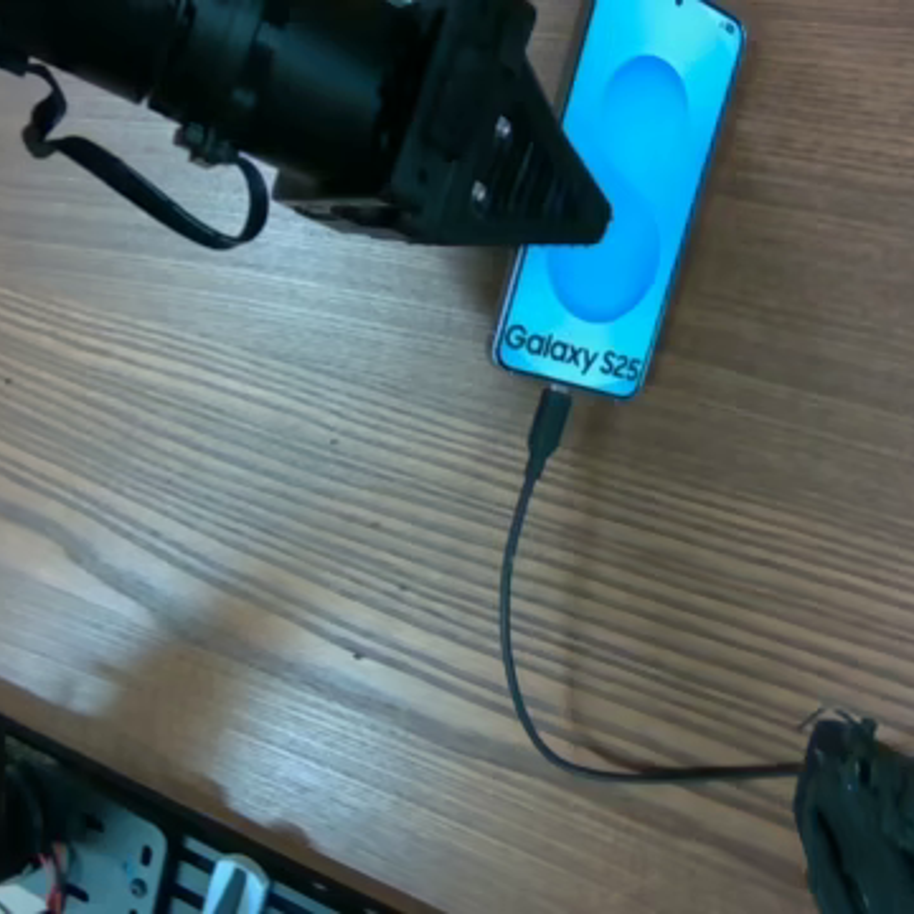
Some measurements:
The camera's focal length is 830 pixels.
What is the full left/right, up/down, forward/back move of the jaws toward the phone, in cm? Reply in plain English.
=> Approximately 9.3cm to the right, 8.2cm up and 26.3cm forward.
